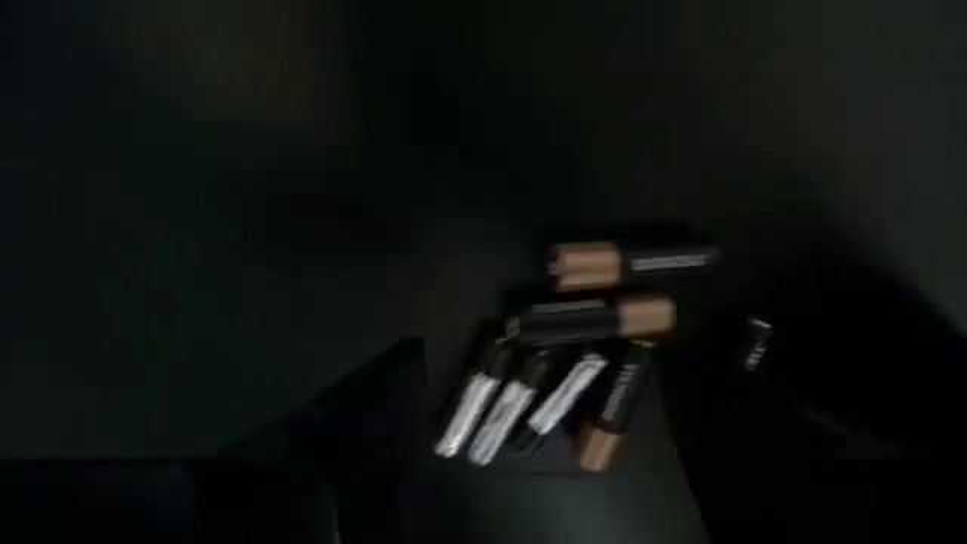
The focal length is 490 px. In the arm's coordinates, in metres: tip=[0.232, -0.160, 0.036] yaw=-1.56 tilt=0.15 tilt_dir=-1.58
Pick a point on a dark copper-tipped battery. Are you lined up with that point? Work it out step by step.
Dark copper-tipped battery: at (576, 322)
Spot straight below the gripper: (500, 282)
Error right in the image ≈ 0.021 m
Error up in the image ≈ -0.009 m
Image right, in the arm's axes = (cos(yaw), sin(yaw)) = (cos(-1.56), sin(-1.56)) = (0.011, -1.000)
Image up, in the arm's axes = (-sin(yaw), cos(yaw)) = (1.000, 0.011)
Move = error right * image right + error up * image up = 0.021 * (0.011, -1.000) + (-0.009) * (1.000, 0.011) = (-0.009, -0.021) m
New position = tip + move = (0.232, -0.160) + (-0.009, -0.021) = (0.223, -0.181) m
Distance to move = sqrt((-0.009)^2 + (-0.021)^2) = 0.023 m
Lined up (within 0.02 m)? 0.023 >= 0.02, so no
